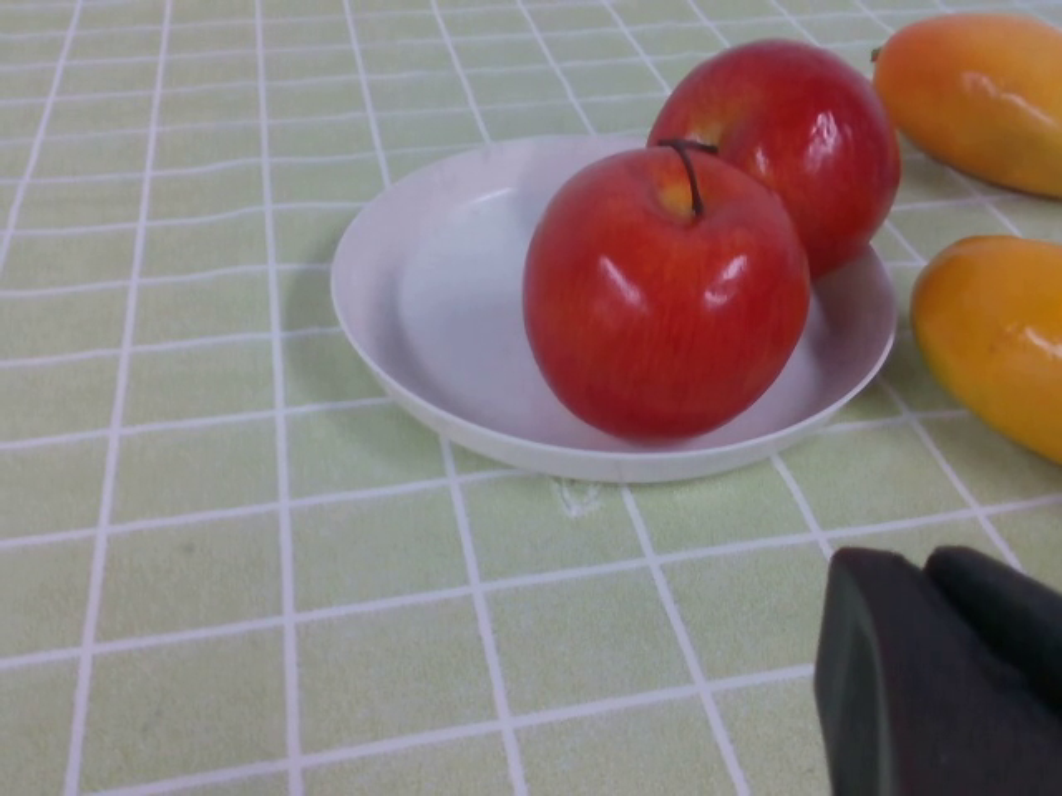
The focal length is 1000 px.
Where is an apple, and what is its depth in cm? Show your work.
Position in the image: (669, 281)
Edge pixels: (618, 152), (710, 427)
Span in the image = √((710 − 618)² + (427 − 152)²) = 290 px
Actual span ≈ 8.0 cm
Distance = focal length × actual span / span in the image = 1000 × 8.0 / 290 = 27.6 cm
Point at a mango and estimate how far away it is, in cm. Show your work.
Position in the image: (986, 297)
Edge pixels: (986, 236), (986, 423)
Span in the image = 423 − 236 = 187 px
Actual span ≈ 5.9 cm
Distance = focal length × actual span / span in the image = 1000 × 5.9 / 187 = 31.6 cm
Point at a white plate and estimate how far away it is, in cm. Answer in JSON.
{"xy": [428, 261], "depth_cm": 36.8}
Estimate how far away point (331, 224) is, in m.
0.39
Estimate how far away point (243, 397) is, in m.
0.32
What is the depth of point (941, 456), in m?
0.30
